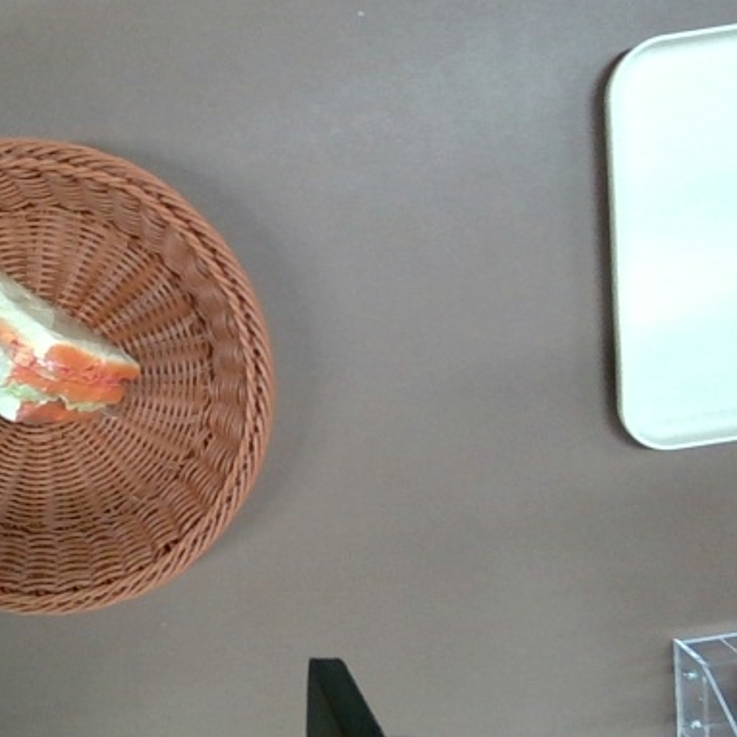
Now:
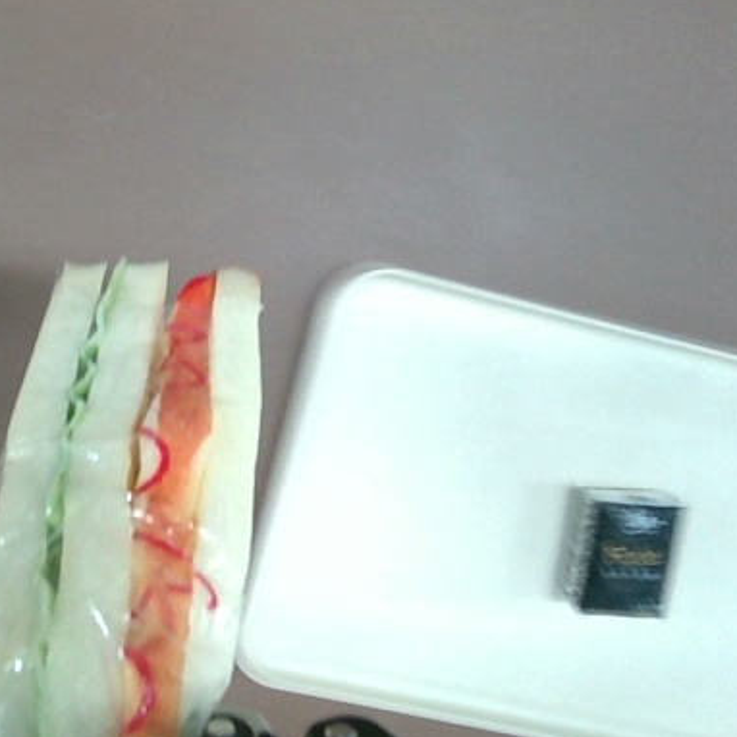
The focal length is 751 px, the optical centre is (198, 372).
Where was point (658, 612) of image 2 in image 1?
out of view
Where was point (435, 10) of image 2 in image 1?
out of view
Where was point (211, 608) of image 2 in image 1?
moved
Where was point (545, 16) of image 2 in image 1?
out of view
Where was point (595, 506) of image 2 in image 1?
out of view
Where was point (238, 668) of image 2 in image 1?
[630, 445]
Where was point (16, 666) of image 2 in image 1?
moved
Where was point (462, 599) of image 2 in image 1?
out of view
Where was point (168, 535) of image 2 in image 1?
out of view
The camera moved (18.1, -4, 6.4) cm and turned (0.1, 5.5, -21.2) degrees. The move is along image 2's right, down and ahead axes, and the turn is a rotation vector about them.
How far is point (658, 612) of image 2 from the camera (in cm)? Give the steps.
Match in image 1: out of view, so can't triangulate
Estimated depth: about 43.9 cm
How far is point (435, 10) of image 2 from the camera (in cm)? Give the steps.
Match in image 1: out of view, so can't triangulate
Estimated depth: about 40.3 cm
